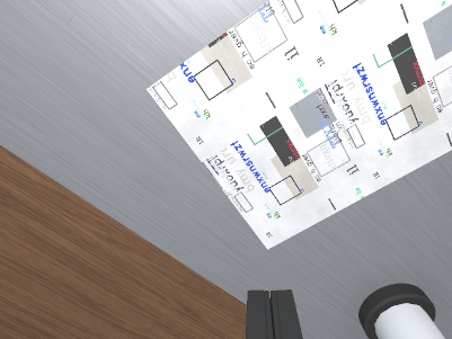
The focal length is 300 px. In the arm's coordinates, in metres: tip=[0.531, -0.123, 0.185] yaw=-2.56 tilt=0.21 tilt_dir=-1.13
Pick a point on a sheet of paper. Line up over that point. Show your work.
Sheet of paper: at (347, 86)
Spot straight below the gripper: (246, 149)
Gap right in the image ≈ 0.093 m
Gap up in the image ≈ 0.057 m
Image right, in the arm's axes = (cos(yaw), sin(yaw)) = (cos(-2.56), sin(-2.56)) = (-0.836, -0.549)
Image up, in the arm's axes = (-sin(yaw), cos(yaw)) = (0.549, -0.836)
Move = gap right · image right + gap up · image up = 0.093 · (-0.836, -0.549) + 0.057 · (0.549, -0.836) = (-0.046, -0.099) m
Target = tip + move = (0.531, -0.123) + (-0.046, -0.099) = (0.485, -0.222) m
Distance to move = √((-0.046)² + (-0.099)²) = 0.109 m
Lined up before the move (within 0.02 m)? 0.109 ≥ 0.02, so no
